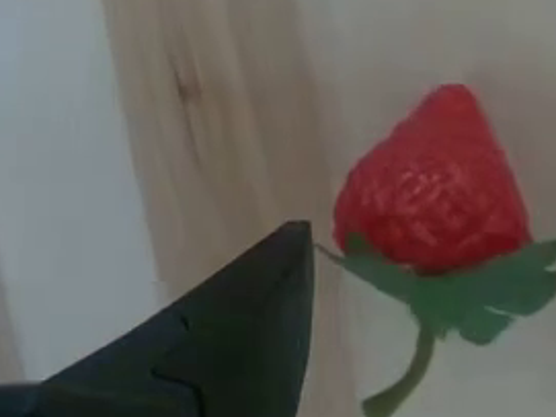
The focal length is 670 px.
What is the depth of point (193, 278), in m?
0.137
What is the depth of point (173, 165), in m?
0.133
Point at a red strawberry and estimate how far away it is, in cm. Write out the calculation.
Position in the image: (429, 200)
Edge pixels: (335, 221), (504, 158)
Span in pixels = √((504 − 335)² + (221 − 158)²) = 180 px
Real span ≈ 2.9 cm
Depth = focal length × real span / span in pixels = 670 × 2.9 / 180 = 10.8 cm
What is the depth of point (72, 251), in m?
0.139
